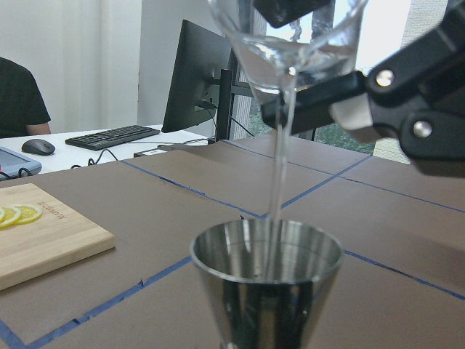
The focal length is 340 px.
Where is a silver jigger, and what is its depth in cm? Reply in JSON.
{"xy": [237, 283], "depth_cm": 17.6}
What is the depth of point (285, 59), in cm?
11.4
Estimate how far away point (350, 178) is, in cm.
90.9
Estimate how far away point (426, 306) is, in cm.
40.9
